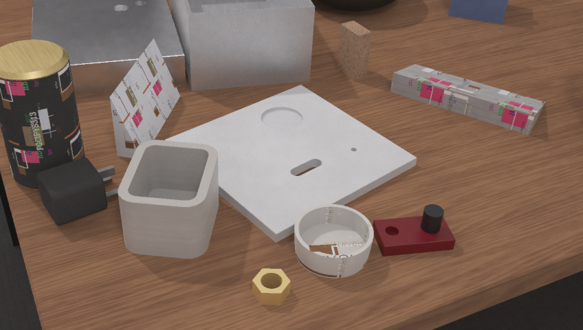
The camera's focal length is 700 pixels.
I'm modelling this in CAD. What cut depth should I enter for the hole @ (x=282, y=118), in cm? 0.4 centimeters
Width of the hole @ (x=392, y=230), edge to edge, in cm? 1.2 centimeters
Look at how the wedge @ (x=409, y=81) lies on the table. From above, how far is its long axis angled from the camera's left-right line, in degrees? 29 deg
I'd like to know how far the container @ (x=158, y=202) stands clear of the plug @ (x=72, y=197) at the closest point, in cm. 1.5 centimeters
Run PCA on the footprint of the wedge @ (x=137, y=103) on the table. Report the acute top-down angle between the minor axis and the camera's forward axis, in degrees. 80 deg
